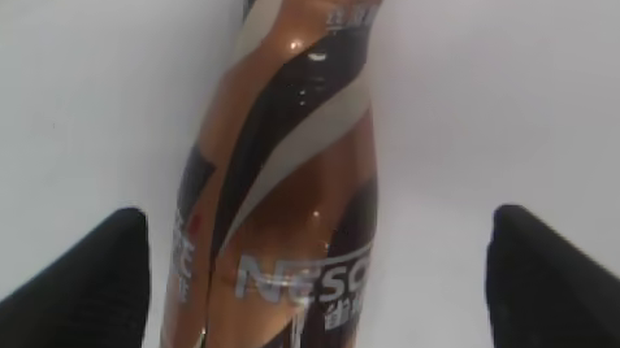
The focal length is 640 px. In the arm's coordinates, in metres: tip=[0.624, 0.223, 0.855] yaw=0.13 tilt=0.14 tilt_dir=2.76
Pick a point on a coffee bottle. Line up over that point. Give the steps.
Coffee bottle: pixel (285, 170)
Going straight down, the gripper lands at: (335, 164)
Gap right in the picture ≈ -0.011 m
Gap up in the picture ≈ -0.001 m
Picture right, in the arm's axes = (cos(yaw), sin(yaw)) = (cos(0.13), sin(0.13)) = (0.992, 0.130)
Picture up, in the arm's axes = (-sin(yaw), cos(yaw)) = (-0.130, 0.992)
Move = gap right × picture right + gap up × picture up = -0.011 × (0.992, 0.130) + (-0.001) × (-0.130, 0.992) = (-0.011, -0.002) m
New position = tip + move = (0.624, 0.223) + (-0.011, -0.002) = (0.613, 0.221) m
Distance to move = √((-0.011)² + (-0.002)²) = 0.011 m
Already lined up (within 0.02 m)? 0.011 < 0.02, so yes
